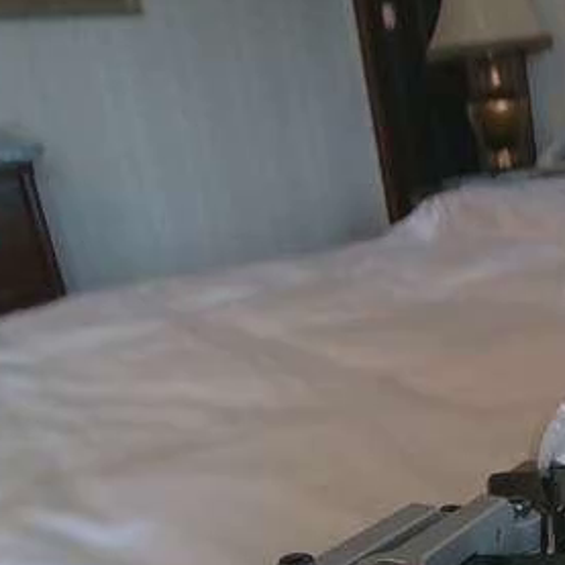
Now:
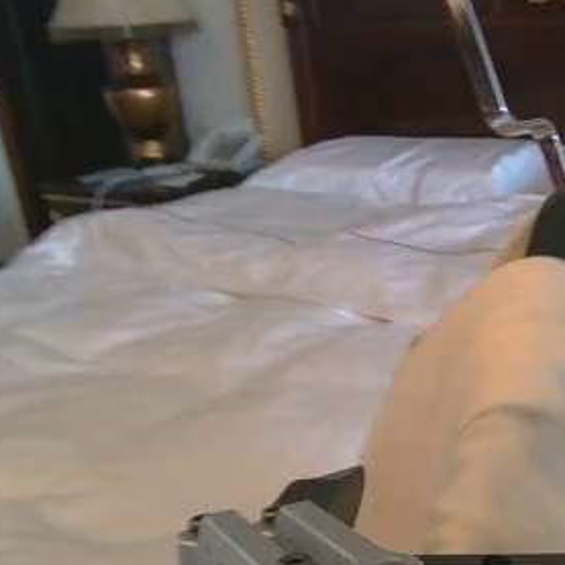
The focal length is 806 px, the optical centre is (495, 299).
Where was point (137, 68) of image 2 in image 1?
[496, 83]
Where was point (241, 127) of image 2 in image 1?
out of view
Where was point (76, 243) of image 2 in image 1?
[437, 218]
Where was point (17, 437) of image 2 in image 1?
[382, 333]
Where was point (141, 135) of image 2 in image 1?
[495, 145]
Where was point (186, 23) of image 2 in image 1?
[542, 39]
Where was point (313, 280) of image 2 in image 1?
out of view
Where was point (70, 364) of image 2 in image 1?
[428, 292]
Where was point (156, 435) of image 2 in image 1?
[503, 336]
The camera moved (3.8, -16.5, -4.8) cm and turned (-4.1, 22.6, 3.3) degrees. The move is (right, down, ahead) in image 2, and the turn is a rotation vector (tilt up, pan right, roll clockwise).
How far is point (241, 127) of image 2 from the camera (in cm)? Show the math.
Match in image 1: out of view, so can't triangulate
Depth by eye ≈ 262.7 cm
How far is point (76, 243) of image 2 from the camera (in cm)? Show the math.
Match in image 1: (437, 218)
Lens distortion: small
Without the rotation = (437, 218) rotated by (4.1, -22.6, -3.3) degrees = (79, 159)
Shift in y = 159 - 243 = -84 px
Pixels from centre = 159 - 299 = -140 px
Depth = (focal length × move down - pixels from centre × move ahead) / shift = (806 × (-16.5) - (-140) × (-4.8)) / (-84) = (-13299 - 672) / (-84) = -13971 / (-84) = 166.3 cm
